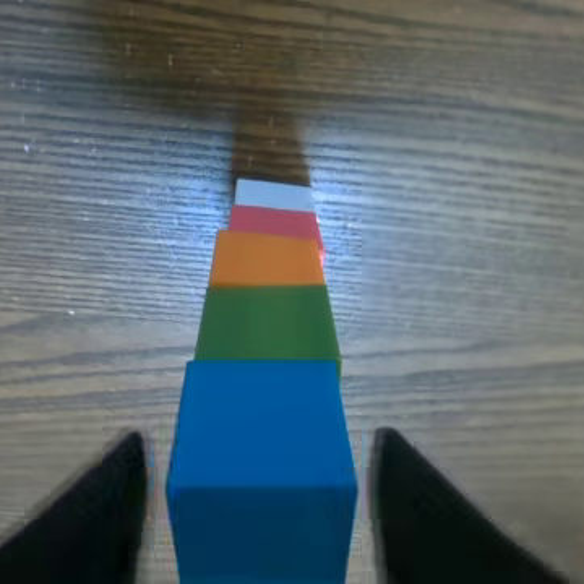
- end effector lateral offset to the blue cube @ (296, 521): 6 mm right.
- the blue cube distance from lens: 72 mm.
